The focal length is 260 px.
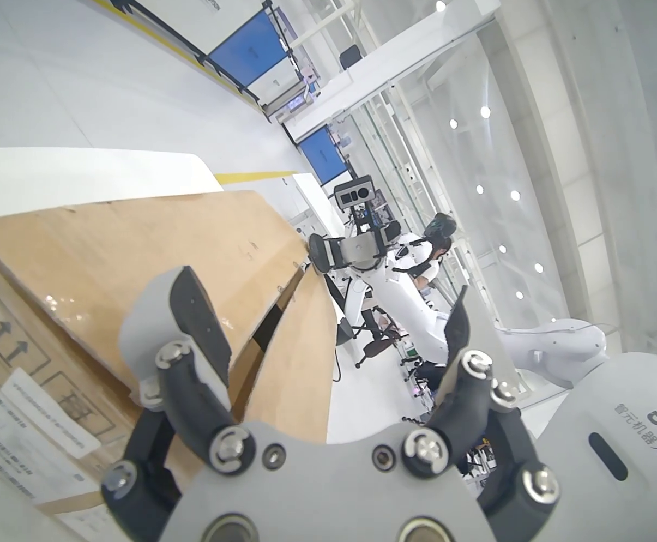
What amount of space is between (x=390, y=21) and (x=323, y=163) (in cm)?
289.3

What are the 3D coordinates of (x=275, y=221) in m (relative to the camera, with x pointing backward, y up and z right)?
(-0.377, 0.072, -0.076)

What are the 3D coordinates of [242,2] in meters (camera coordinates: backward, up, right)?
(-2.491, 2.742, -0.887)

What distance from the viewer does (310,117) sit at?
520.5 centimetres

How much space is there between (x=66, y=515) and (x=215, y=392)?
0.196m

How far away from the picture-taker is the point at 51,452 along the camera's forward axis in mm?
116

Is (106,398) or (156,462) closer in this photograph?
(156,462)

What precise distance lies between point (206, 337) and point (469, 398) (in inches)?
3.36

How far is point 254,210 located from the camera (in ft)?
1.107

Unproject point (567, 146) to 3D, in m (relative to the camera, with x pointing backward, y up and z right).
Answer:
(-3.957, 2.014, 3.862)

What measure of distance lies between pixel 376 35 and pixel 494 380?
262.21 inches

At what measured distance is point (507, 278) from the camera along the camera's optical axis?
613.2cm

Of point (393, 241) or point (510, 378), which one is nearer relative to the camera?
point (510, 378)

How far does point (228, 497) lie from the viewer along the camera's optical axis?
0.162 feet

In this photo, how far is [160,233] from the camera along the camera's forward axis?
0.559 feet

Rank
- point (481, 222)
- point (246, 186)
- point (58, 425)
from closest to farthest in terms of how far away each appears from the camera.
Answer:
point (58, 425), point (246, 186), point (481, 222)

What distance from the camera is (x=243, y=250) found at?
0.252 meters

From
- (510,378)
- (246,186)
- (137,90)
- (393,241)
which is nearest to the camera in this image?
(510,378)

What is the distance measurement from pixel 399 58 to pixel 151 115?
4.508 meters

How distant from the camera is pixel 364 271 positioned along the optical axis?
1.568ft

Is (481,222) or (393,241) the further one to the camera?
(481,222)

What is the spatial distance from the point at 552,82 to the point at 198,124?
5039mm

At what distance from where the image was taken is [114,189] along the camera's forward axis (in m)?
0.348
